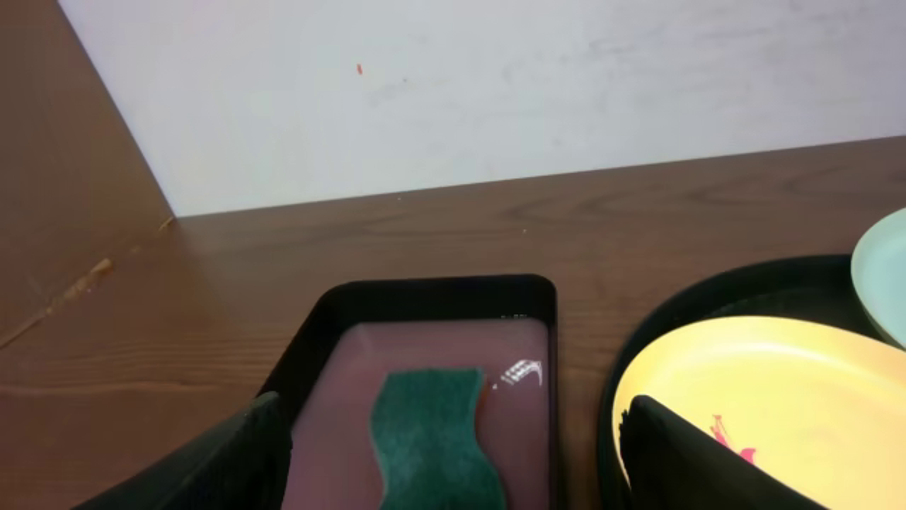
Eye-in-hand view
Query: What distance separates the green sponge from the camera? Roughly is fine. Spell it out.
Result: Twenty-four centimetres
Query: Wrist camera view: which way, up or down, to aim the gripper at the green sponge?
Result: Down
